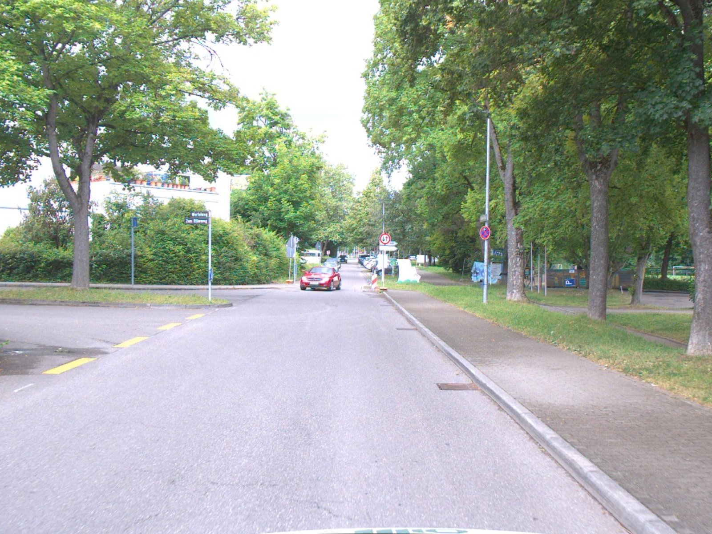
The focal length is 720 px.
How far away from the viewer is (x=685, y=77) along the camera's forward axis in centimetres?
960

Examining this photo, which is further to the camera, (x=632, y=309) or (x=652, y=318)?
(x=632, y=309)

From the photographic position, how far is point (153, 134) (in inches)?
1008

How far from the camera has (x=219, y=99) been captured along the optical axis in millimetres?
22642

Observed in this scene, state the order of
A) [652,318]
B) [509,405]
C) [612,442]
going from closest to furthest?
[612,442]
[509,405]
[652,318]

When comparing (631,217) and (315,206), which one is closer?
(631,217)

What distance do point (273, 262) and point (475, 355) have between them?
34539 mm

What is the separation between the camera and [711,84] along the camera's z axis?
10.5 meters

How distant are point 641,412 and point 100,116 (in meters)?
21.0

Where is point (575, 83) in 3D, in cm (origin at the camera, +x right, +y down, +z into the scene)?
(336, -268, 1093)

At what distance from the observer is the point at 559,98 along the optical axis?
11.3 meters

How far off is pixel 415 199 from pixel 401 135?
108 ft

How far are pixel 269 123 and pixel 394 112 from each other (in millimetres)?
41094

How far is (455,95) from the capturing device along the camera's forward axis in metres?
10.4

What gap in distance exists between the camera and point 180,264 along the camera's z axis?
35.8 metres

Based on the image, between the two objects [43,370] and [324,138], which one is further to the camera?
[324,138]

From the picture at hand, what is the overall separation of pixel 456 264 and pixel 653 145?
6510cm

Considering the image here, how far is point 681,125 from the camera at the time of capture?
1083 cm

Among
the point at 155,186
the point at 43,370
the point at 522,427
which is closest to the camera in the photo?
the point at 522,427

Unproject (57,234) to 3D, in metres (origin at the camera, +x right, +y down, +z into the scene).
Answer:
(-14.03, -1.47, 34.12)

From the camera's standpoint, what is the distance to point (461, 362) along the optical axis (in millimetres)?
11192

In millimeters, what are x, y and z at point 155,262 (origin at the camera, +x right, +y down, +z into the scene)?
(-9639, -225, 34833)

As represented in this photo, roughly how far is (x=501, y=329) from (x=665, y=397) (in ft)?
27.7
